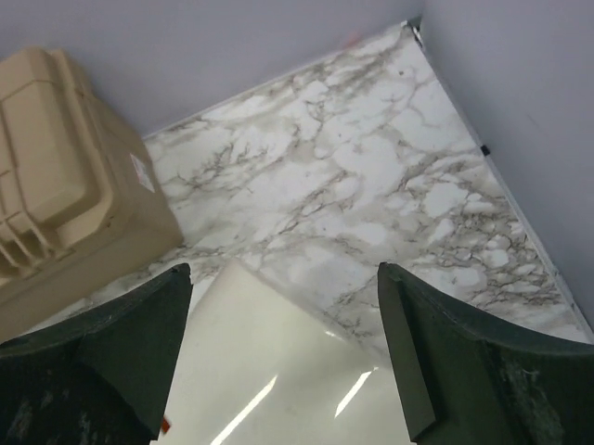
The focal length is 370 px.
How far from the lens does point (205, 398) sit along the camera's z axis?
0.22 metres

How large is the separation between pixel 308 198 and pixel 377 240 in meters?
0.11

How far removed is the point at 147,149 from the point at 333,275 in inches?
14.21

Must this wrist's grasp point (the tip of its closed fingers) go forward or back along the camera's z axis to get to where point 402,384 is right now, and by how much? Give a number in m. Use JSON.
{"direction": "back", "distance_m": 0.031}

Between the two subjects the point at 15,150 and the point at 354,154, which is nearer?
the point at 15,150

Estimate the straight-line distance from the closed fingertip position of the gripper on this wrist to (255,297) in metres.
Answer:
0.09

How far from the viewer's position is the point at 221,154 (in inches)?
21.80

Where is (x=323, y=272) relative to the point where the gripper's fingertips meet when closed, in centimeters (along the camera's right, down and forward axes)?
(3.6, 4.2, 32.7)

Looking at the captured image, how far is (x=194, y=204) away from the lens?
0.54 metres

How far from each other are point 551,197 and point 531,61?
15.2cm

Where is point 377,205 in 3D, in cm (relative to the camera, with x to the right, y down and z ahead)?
(10.3, -2.6, 48.6)

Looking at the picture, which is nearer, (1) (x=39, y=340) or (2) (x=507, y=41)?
(1) (x=39, y=340)

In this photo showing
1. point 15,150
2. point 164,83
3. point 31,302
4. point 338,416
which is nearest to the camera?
point 338,416

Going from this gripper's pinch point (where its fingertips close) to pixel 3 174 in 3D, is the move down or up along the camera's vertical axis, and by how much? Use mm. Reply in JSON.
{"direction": "up", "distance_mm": 67}

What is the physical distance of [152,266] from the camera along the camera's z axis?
525 mm

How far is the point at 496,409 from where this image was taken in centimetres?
6.2

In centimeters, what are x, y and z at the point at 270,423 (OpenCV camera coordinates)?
(-1.7, 11.3, 20.5)

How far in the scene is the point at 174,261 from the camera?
52.1cm

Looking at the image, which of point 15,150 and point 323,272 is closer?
point 15,150

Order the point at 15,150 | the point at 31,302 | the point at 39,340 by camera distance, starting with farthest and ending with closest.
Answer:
the point at 31,302 > the point at 15,150 > the point at 39,340

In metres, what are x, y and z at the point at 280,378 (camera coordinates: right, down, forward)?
(-0.011, 0.089, 0.211)

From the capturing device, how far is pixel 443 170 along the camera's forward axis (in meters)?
0.48

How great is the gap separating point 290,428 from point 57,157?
1.016 ft

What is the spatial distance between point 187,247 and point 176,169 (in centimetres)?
12.7

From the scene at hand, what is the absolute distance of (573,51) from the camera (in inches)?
12.19

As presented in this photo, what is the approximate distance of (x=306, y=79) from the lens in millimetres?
561

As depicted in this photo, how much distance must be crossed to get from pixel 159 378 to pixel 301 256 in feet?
1.24
